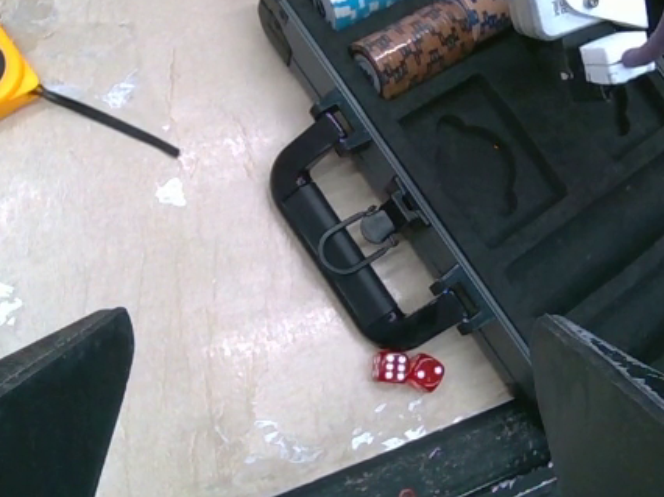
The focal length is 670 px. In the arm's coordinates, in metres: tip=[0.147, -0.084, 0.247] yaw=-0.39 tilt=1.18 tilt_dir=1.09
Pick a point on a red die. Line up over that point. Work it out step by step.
Red die: at (426, 366)
Where the gripper would land: (245, 397)
Error right in the image ≈ 0.100 m
Error up in the image ≈ 0.019 m
Image right, in the arm's axes = (cos(yaw), sin(yaw)) = (cos(-0.39), sin(-0.39)) = (0.925, -0.380)
Image up, in the arm's axes = (-sin(yaw), cos(yaw)) = (0.380, 0.925)
Move = error right × image right + error up × image up = 0.100 × (0.925, -0.380) + 0.019 × (0.380, 0.925) = (0.100, -0.020) m
Goal = tip + move = (0.147, -0.084) + (0.100, -0.020) = (0.247, -0.104) m
Distance to move = √(0.100² + (-0.020)²) = 0.102 m
Lined up to begin with (within 0.02 m)? 0.102 ≥ 0.02, so no
